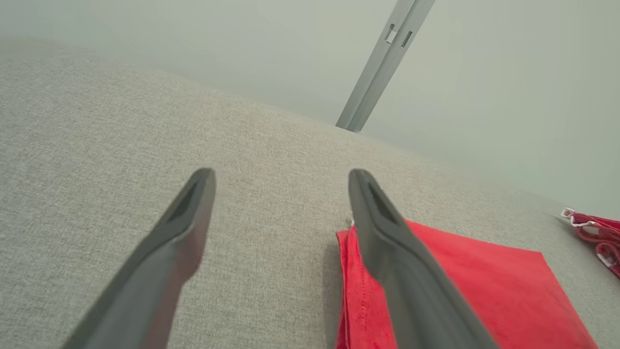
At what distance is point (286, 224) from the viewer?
0.269 meters

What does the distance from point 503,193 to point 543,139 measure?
410 millimetres

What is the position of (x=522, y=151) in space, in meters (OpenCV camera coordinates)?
(0.500, -0.054, 0.838)

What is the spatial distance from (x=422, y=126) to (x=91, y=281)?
2.390 feet

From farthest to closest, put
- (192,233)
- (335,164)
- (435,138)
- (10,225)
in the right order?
(435,138)
(335,164)
(10,225)
(192,233)

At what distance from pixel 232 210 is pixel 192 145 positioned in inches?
3.27

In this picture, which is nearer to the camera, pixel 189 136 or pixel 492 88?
pixel 189 136

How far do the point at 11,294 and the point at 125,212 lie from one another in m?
0.077

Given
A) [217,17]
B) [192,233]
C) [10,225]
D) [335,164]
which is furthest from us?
[217,17]

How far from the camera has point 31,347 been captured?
0.141m

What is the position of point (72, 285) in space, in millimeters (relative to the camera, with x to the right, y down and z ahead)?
(-128, 61, 167)

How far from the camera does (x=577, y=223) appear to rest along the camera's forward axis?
49.7 centimetres

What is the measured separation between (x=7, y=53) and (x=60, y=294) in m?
0.291

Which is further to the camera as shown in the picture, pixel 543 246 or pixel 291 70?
pixel 291 70

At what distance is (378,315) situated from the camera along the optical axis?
212mm

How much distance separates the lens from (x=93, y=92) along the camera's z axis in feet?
0.985

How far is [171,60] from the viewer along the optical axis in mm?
634

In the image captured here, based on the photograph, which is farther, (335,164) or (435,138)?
(435,138)

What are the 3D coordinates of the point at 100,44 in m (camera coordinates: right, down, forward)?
(-0.406, -0.255, 0.596)

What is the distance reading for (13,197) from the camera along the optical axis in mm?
185

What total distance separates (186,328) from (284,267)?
0.078 m

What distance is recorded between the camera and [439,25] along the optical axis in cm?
64.5

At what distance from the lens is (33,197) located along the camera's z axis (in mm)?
191
